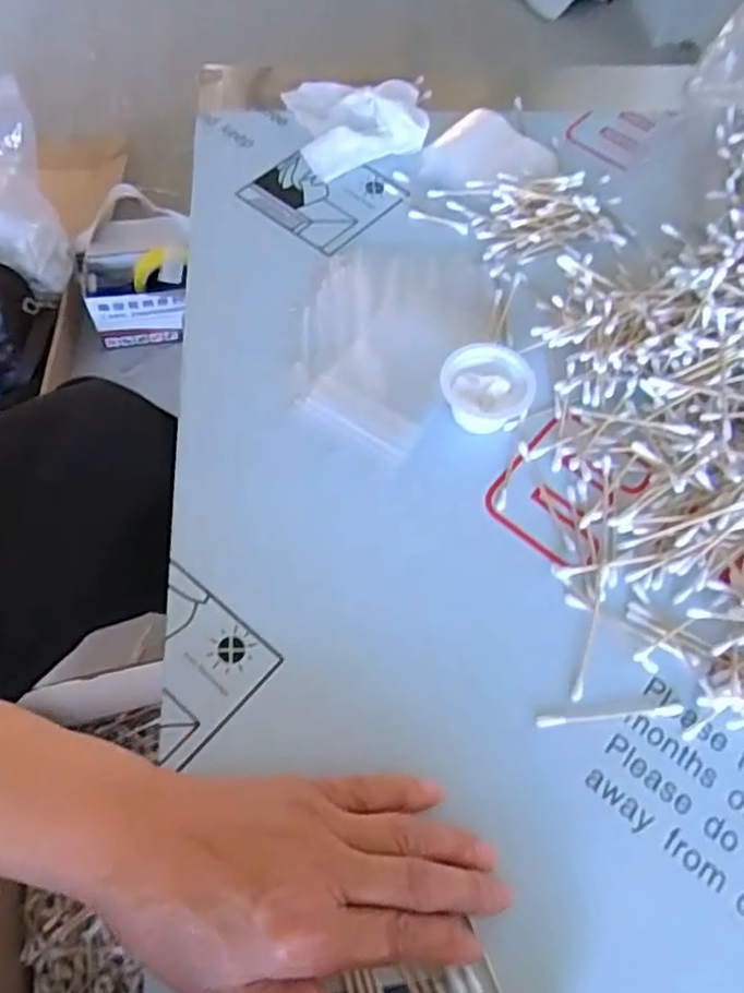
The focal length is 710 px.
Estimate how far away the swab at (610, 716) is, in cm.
35.2
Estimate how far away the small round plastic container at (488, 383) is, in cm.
42.8
